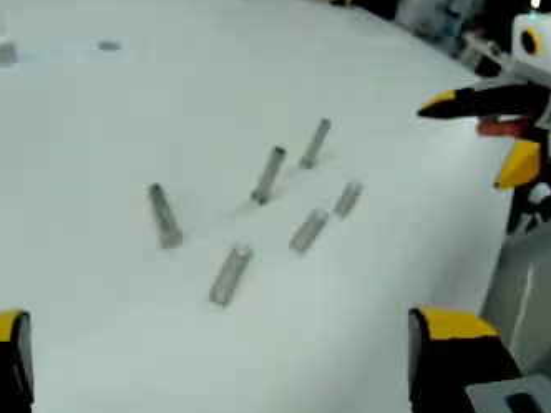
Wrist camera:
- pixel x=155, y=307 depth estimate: 0.220 m
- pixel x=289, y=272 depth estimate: 0.283 m
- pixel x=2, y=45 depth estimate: 0.303 m
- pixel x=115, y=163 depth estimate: 0.296 m
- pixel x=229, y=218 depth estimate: 0.301 m
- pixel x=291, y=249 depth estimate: 0.301 m
